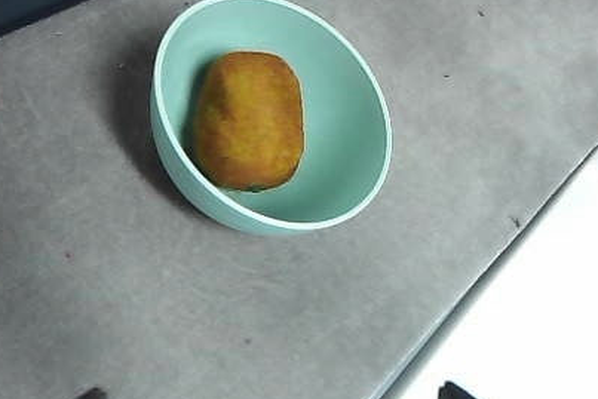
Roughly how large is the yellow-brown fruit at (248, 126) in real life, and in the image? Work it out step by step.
Real size ~ 6.8 cm
Opposite edges: (248, 51), (248, 190)
Size in pixels = 190 - 51 = 139 px
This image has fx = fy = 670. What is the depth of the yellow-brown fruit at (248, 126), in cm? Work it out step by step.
Depth = focal length * real size / size in pixels = 670 * 6.8 / 139 = 32.8 cm
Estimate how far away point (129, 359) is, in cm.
29.8
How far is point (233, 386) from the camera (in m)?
0.314
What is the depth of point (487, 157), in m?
0.440
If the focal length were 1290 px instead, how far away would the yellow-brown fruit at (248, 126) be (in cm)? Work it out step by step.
Depth = focal length * real size / size in pixels = 1290 * 6.8 / 139 = 63.1 cm
